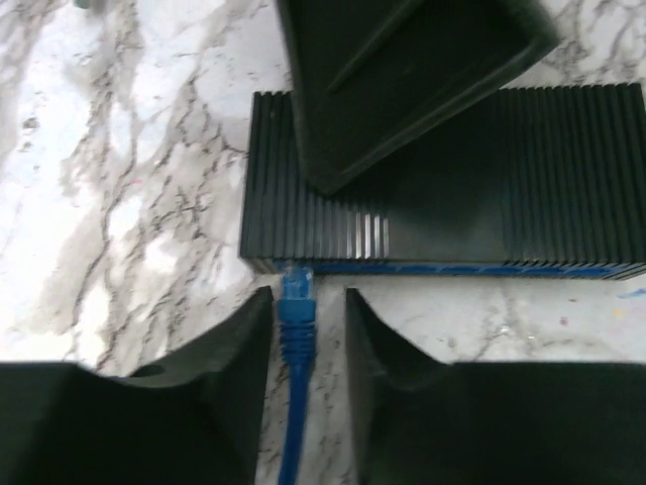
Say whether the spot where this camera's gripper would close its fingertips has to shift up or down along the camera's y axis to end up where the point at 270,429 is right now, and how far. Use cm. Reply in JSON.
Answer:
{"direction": "down", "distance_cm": 4.8}

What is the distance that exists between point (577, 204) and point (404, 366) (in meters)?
0.09

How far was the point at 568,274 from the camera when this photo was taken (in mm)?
137

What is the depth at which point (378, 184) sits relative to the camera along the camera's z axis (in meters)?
0.14

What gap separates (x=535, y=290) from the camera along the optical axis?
14.9 centimetres

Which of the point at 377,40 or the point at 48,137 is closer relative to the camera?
the point at 377,40

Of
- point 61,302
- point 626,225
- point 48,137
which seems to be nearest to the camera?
point 626,225

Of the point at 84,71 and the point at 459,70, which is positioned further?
the point at 84,71

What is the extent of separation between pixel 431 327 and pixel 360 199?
0.184 ft

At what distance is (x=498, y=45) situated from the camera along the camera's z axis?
80mm

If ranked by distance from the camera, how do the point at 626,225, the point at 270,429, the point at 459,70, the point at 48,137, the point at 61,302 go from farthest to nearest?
the point at 48,137 → the point at 61,302 → the point at 270,429 → the point at 626,225 → the point at 459,70

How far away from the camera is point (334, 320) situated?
0.503 ft

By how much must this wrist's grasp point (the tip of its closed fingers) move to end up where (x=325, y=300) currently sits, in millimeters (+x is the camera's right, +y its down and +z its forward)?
(6, 2, 7)

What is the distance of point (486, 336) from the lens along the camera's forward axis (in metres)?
0.15

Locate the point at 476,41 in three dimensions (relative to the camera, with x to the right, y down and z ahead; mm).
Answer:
(32, -43, 82)

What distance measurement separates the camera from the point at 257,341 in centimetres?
10.5

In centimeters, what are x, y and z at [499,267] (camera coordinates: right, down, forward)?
(5.7, 0.7, 13.0)

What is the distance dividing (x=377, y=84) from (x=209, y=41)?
5.21 inches

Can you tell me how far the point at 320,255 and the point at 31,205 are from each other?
5.60 inches

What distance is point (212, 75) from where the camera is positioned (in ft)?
0.61

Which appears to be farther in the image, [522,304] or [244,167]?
[244,167]

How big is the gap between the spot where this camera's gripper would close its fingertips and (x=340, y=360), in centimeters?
2.7

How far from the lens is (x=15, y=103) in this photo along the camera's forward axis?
0.19m

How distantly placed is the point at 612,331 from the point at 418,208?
8.6 centimetres

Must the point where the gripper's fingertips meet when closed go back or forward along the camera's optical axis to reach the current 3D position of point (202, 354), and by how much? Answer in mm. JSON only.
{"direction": "back", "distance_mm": 64}

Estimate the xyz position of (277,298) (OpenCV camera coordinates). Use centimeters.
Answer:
(-2.0, 2.0, 15.8)

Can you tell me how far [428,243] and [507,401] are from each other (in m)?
0.10
